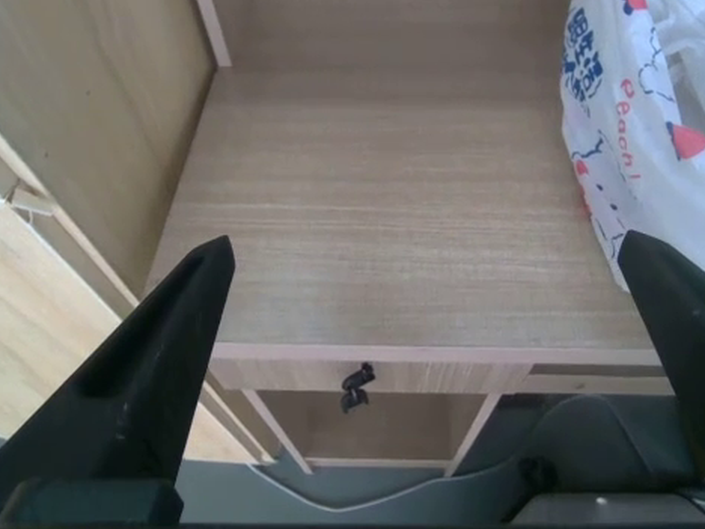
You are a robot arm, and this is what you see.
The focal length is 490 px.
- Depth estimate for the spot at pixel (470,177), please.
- Relative to the camera, the spot at pixel (470,177) sits at a depth of 424 mm.
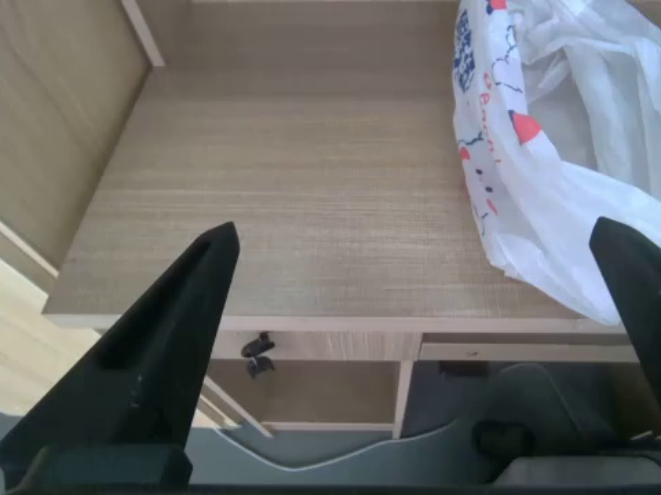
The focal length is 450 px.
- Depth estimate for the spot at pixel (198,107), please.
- Relative to the camera, the spot at pixel (198,107) sits at a depth of 489 mm.
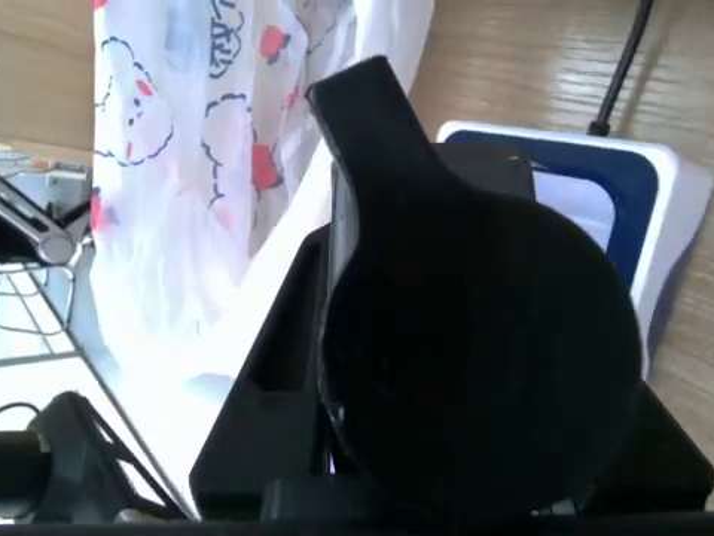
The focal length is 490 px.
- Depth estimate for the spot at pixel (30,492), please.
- Relative to the camera, the spot at pixel (30,492) sits at a depth of 478 mm.
